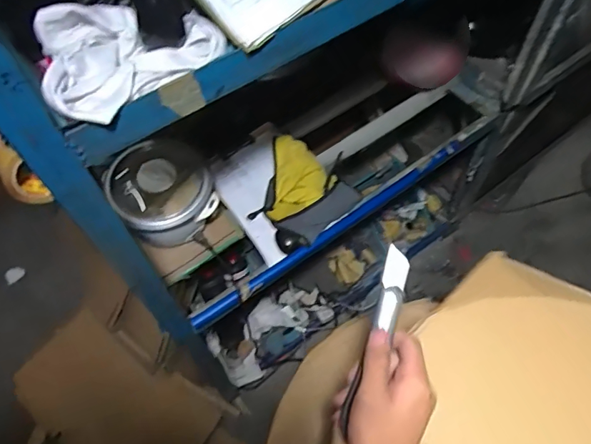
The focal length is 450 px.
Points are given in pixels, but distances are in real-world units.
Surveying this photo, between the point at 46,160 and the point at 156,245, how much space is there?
1.831 ft

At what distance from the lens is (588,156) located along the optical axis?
207.3cm

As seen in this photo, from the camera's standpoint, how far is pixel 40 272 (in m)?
1.854

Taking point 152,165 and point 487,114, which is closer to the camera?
point 152,165

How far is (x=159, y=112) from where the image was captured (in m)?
0.484

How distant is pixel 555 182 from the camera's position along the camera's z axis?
2.112m

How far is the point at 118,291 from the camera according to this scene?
69.26 inches

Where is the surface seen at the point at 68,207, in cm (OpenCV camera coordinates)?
(-25.5, -1.6, 50.4)

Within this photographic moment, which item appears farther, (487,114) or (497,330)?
(487,114)

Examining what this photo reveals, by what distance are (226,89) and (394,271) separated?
277 mm

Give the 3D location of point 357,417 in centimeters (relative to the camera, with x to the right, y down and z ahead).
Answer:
(5.5, 17.4, 40.1)

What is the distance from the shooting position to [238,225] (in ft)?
3.517

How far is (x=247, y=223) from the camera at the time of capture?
106.5cm

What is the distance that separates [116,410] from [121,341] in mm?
246

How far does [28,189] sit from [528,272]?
0.659 metres

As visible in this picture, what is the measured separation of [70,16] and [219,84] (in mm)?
163

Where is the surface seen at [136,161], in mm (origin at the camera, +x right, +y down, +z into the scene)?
(-334, -128, 946)

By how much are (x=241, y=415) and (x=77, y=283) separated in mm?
859

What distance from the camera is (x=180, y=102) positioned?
0.488m

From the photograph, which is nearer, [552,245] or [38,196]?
[38,196]

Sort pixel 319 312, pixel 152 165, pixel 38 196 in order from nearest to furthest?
pixel 38 196
pixel 152 165
pixel 319 312

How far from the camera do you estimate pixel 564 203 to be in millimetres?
1873

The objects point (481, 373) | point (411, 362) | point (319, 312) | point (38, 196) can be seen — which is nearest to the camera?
point (411, 362)
